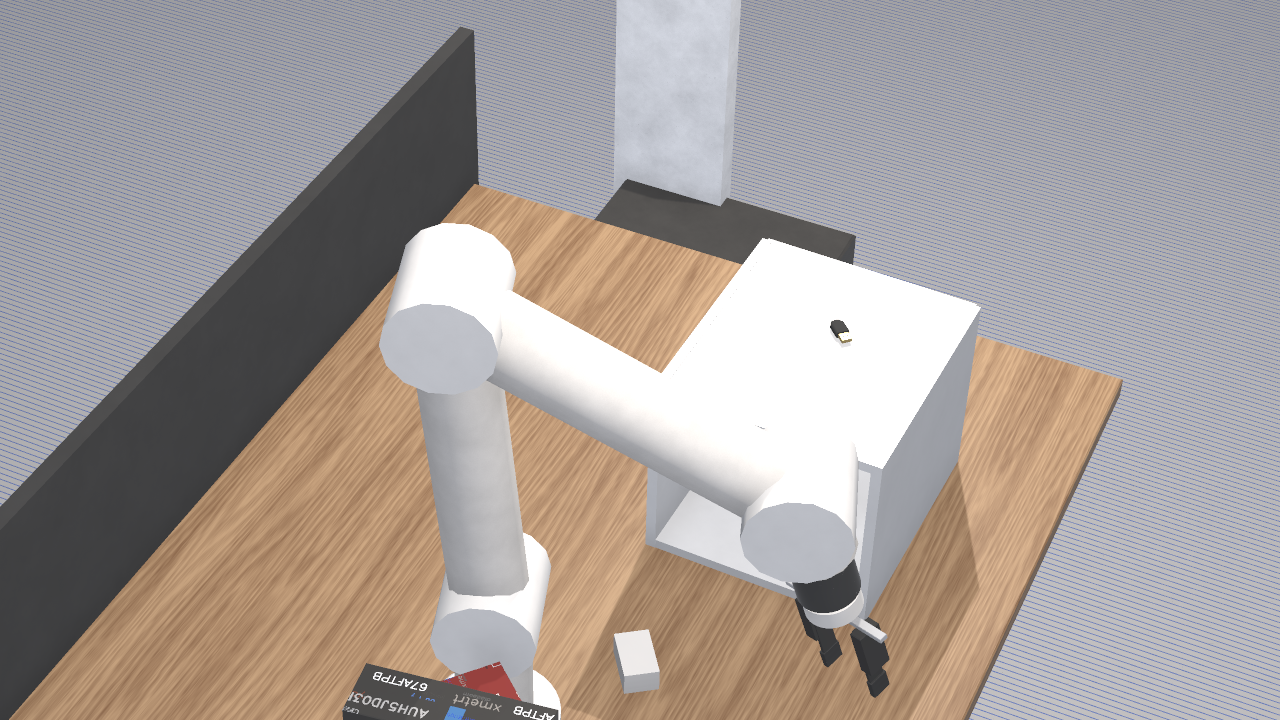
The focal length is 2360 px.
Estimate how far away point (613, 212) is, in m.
3.67
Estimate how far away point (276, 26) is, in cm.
514.4
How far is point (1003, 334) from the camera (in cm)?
441.2
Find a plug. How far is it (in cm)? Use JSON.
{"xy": [840, 331], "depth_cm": 259.2}
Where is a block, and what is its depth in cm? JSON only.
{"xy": [636, 661], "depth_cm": 251.2}
